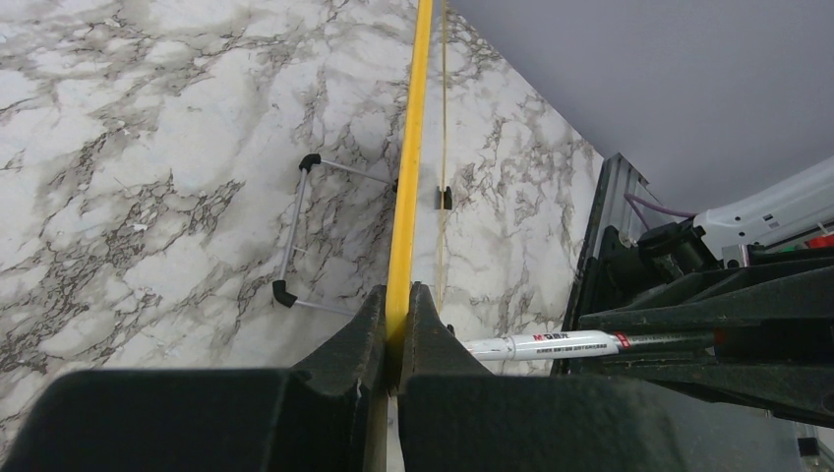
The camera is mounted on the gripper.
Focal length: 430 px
Horizontally, the marker is offset from the gripper to the right.
In this image, the depth of the marker is roughly 6.5 inches.
